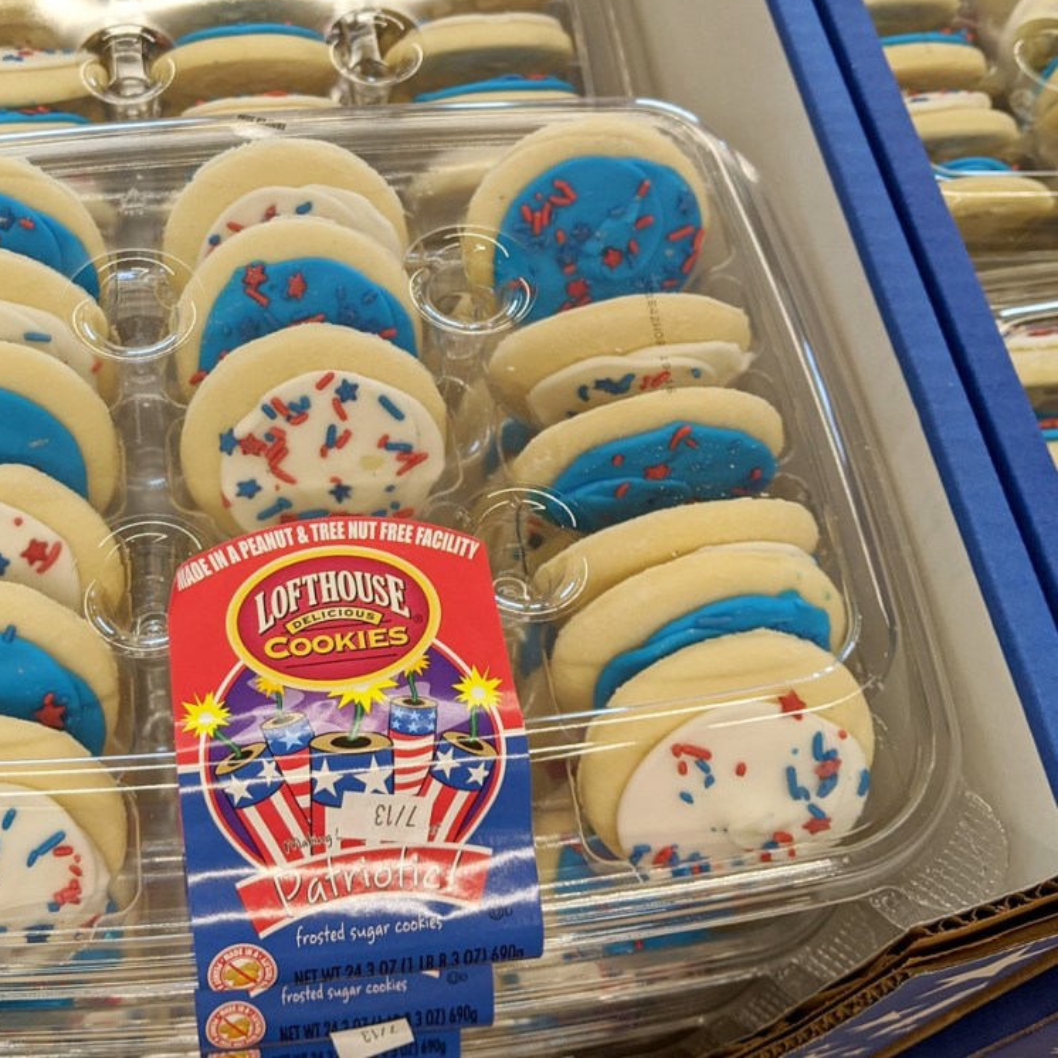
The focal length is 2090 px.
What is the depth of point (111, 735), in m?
0.473
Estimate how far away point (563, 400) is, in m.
0.510
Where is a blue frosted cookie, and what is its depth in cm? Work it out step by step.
Position in the image: (586, 216)
Edges: (467, 240), (699, 193)
Apparent size = √((699 - 467)² + (240 - 193)²) = 237 px
Actual size ≈ 6.0 cm
Depth = focal length · actual size / apparent size = 2090 · 6.0 / 237 = 52.9 cm
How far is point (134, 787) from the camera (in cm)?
45.9
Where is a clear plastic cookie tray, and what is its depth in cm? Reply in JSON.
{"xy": [163, 521], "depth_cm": 50.7}
